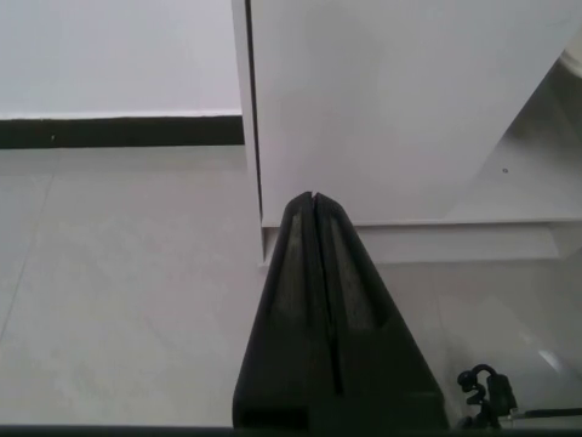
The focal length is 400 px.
Give me the depth of pixel x=549, y=126. Tell me briefly.
Somewhere near 25.6 inches.
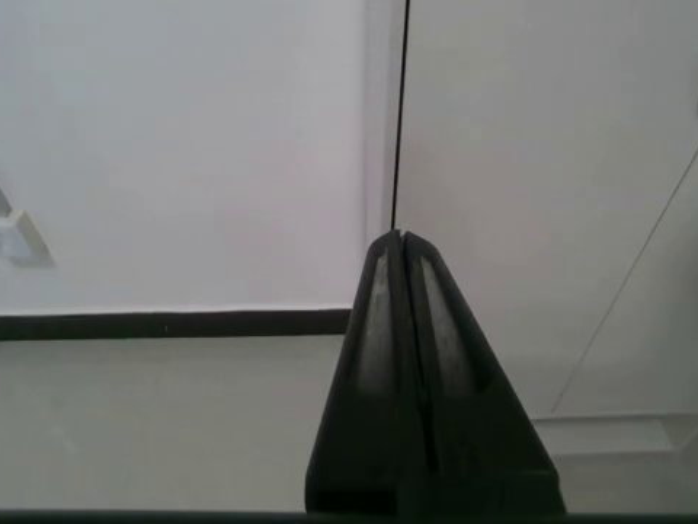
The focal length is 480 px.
Give me the depth of pixel x=143, y=491. Tell me briefly.
Somewhere near 30.7 inches.
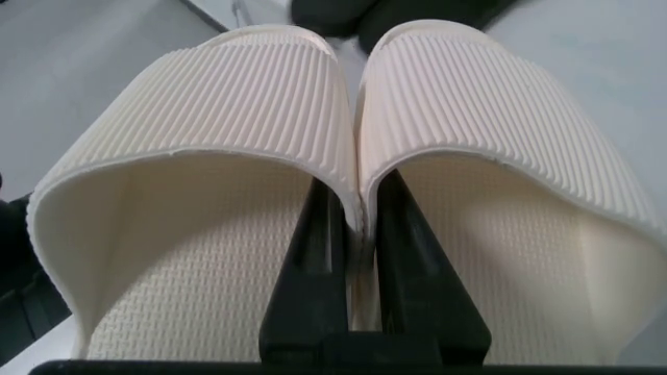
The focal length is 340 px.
Give me the depth of pixel x=538, y=50. Tell me briefly.
Somewhere near 9.8 inches.
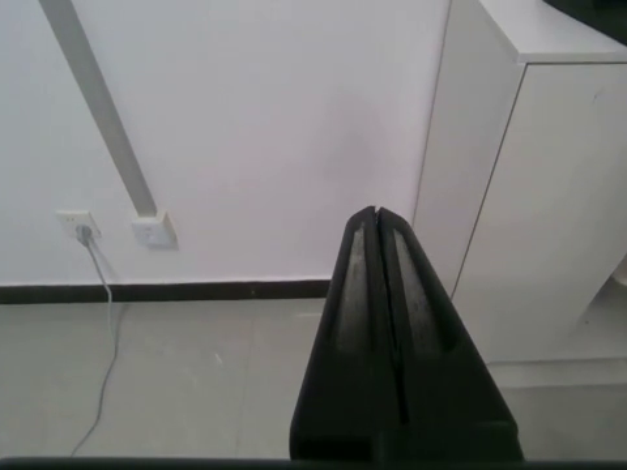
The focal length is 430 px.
Give me the depth of pixel x=241, y=191. Tell me briefly.
Somewhere near 36.4 inches.
